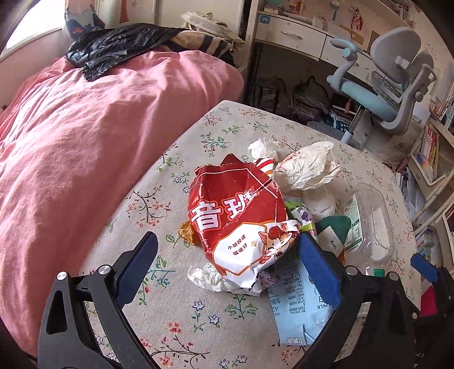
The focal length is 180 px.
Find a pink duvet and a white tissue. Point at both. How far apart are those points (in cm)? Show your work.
Pink duvet: at (78, 142), depth ≈ 16.0 cm
White tissue: at (264, 148), depth ≈ 24.3 cm
Difference in the image plane ≈ 24.3 cm
Depth difference = 24.3 − 16.0 = 8.3 cm
Distance = √(difference in the image plane² + depth difference²) = √(24.3² + 8.3²) = 25.7 cm
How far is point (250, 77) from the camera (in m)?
1.091
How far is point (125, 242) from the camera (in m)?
0.146
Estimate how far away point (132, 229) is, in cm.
15.6
